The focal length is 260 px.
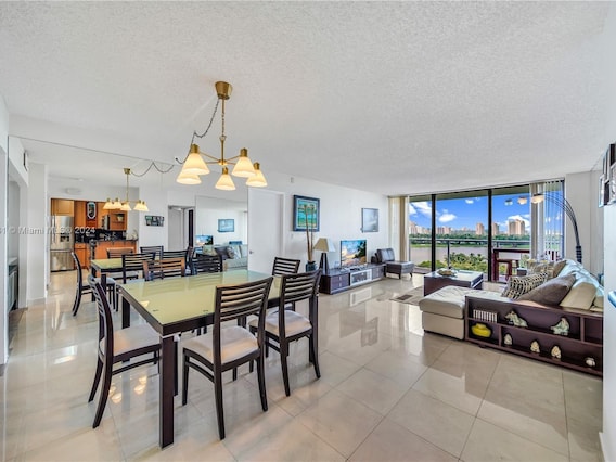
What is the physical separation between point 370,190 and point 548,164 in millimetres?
3555

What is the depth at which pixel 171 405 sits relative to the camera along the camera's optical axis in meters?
1.56

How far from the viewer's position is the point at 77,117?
8.42ft

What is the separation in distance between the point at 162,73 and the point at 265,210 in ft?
10.5

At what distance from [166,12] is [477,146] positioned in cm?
364

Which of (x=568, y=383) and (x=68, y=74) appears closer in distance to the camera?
(x=68, y=74)

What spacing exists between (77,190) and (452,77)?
4.72 meters

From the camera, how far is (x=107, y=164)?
335cm

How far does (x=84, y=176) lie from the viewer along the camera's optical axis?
354cm

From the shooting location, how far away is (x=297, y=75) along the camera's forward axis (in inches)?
72.8

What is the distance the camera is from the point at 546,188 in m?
5.70

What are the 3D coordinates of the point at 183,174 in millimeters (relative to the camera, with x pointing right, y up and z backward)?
(-969, 445, -2019)

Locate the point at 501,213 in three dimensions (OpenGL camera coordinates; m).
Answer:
(4.82, 0.45, -6.58)

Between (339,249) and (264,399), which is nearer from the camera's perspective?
(264,399)

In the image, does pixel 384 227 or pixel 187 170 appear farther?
pixel 384 227

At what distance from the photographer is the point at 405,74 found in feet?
6.07

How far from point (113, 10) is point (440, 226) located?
7.94 meters

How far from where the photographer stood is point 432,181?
5761mm

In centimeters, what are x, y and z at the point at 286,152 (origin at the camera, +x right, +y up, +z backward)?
(-30, 112, -370)

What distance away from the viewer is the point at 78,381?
7.05ft

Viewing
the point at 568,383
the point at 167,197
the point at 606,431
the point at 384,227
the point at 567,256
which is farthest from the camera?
the point at 384,227

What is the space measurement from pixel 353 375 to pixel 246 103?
2579 millimetres

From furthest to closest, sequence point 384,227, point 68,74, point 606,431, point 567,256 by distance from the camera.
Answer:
point 384,227
point 567,256
point 68,74
point 606,431
